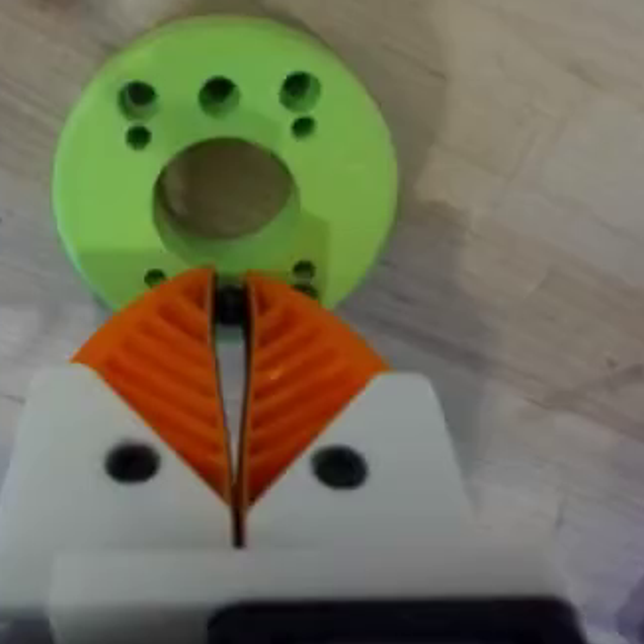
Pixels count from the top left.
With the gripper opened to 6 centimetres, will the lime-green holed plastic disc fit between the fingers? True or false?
false

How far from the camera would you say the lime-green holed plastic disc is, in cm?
17.7 centimetres

